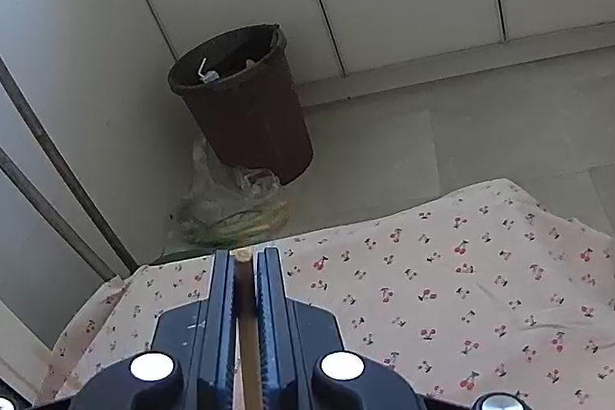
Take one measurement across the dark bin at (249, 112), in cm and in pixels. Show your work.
True size ≈ 21.6 cm
Edges: (196, 122), (297, 97)
Size in the image = √((297 - 196)² + (122 - 97)²) = 104 px
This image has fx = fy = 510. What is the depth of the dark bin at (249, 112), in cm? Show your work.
Depth = focal length × true size / size in the image = 510 × 21.6 / 104 = 105.9 cm
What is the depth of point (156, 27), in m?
1.229
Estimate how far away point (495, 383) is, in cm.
35.2
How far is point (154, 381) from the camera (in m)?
0.077
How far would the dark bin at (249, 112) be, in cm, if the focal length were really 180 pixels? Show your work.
Depth = focal length × true size / size in the image = 180 × 21.6 / 104 = 37.4 cm
